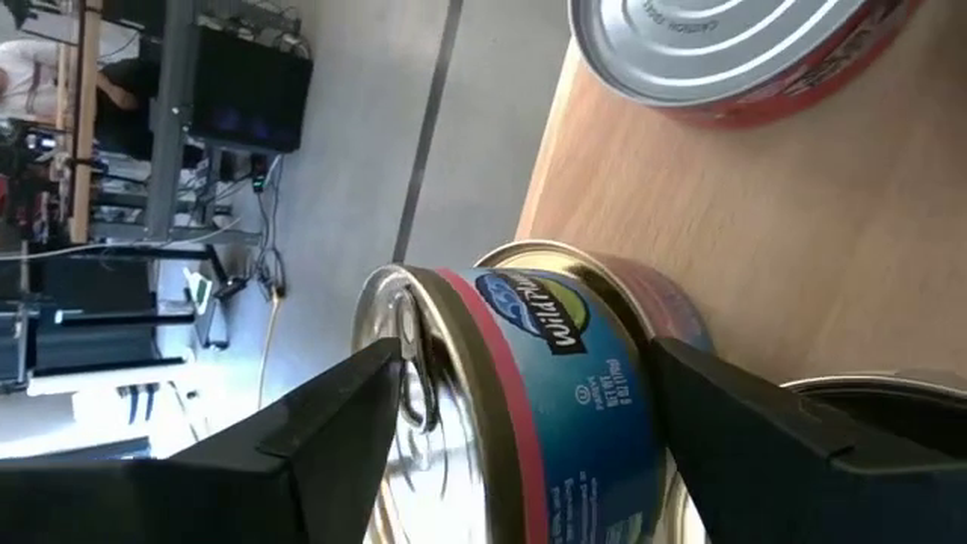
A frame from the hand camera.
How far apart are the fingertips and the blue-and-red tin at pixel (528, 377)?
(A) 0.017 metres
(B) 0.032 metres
A
